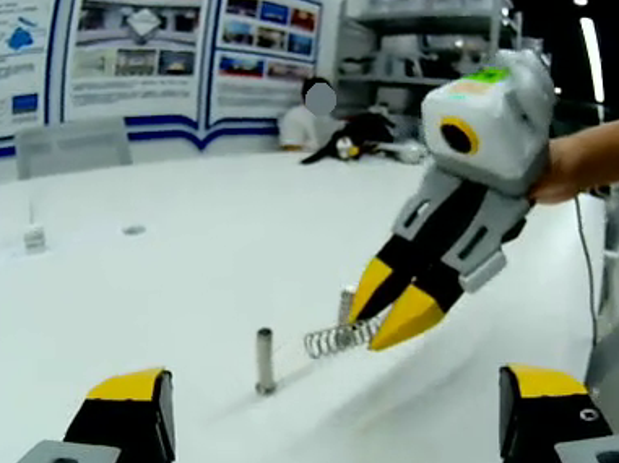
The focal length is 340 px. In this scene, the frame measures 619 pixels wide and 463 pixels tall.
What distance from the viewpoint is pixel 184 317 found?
326mm

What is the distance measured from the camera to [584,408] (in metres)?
0.06

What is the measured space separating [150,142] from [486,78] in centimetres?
227.3

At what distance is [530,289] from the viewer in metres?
0.41

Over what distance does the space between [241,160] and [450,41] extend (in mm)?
3270

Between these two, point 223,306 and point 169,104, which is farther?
point 169,104

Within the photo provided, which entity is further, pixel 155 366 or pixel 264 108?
pixel 264 108

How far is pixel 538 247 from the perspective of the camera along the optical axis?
1.858 feet

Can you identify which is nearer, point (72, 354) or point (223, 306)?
point (72, 354)

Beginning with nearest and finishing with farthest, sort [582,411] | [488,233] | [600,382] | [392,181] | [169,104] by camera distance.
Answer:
[582,411], [488,233], [600,382], [392,181], [169,104]

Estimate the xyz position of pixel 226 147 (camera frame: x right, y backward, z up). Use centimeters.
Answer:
(-61.9, -244.9, 61.8)

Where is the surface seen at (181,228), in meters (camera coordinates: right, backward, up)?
(-0.212, -0.543, 0.004)

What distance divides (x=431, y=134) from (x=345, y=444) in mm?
215

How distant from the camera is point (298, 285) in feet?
1.34

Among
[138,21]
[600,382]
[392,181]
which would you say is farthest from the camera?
[138,21]

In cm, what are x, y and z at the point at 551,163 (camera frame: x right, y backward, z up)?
(16.7, -19.2, 4.5)

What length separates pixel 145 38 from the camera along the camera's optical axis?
5.748ft

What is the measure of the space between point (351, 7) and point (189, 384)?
3.32 metres

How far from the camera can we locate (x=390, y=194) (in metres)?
0.86

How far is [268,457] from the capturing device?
0.19 m

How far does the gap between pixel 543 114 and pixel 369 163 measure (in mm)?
1187

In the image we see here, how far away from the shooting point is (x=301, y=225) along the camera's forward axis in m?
0.60

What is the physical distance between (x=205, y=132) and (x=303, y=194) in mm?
1776
